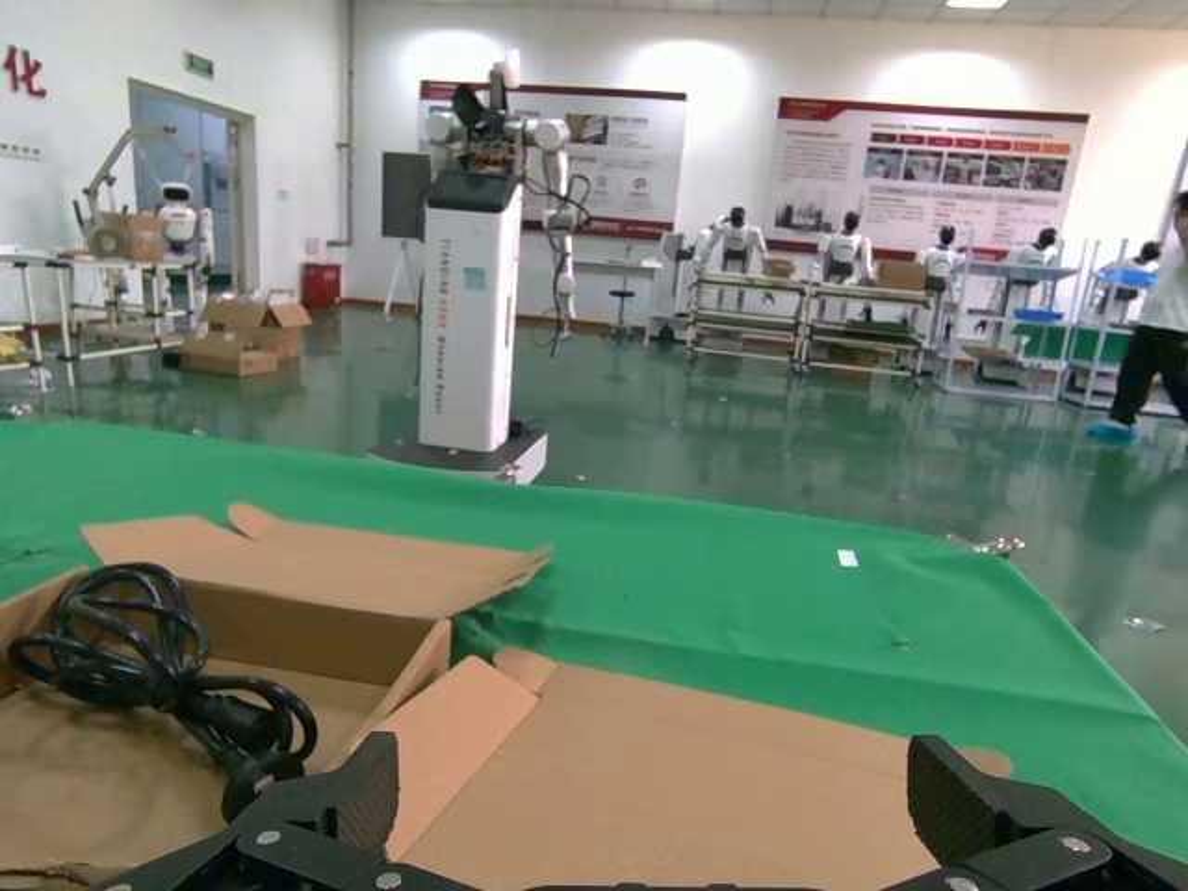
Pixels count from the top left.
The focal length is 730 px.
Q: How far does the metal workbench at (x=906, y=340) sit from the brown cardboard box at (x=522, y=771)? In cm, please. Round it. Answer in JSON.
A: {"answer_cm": 647}
